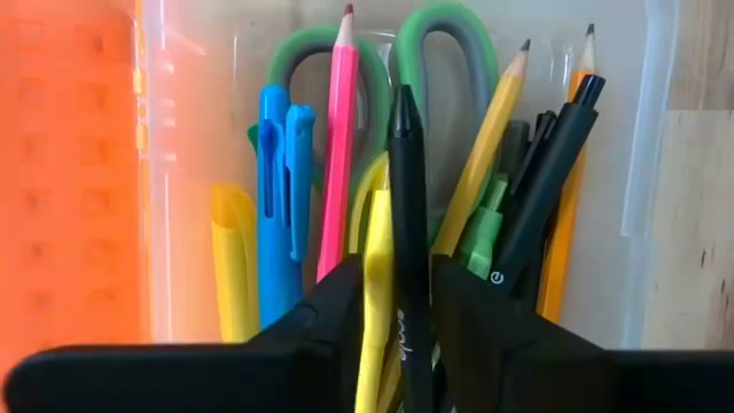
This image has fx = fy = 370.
The camera's distance to the black pen seen at (407,207) comes out to 10 cm.
The gripper's vertical error to the black pen seen at (407,207), expressed in its own frame, is 2 cm up.
